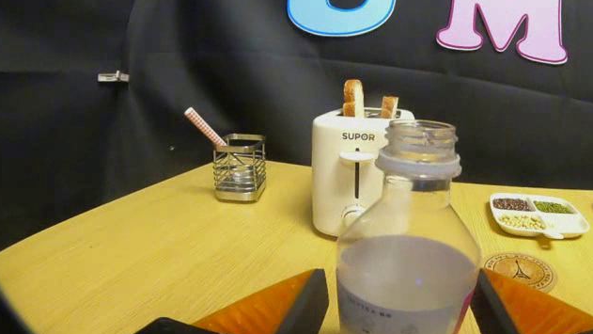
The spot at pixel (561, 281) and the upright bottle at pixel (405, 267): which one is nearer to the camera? The upright bottle at pixel (405, 267).
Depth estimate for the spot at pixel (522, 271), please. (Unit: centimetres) It's roughly 24.0cm from the lens.
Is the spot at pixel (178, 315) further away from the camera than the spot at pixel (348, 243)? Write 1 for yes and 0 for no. 1
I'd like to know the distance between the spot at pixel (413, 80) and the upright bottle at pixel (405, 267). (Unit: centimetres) Close to 62.7cm.
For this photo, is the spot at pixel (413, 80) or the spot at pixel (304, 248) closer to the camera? The spot at pixel (304, 248).
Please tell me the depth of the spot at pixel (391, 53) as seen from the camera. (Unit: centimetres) The spot at pixel (391, 53) sits about 62.3cm away.
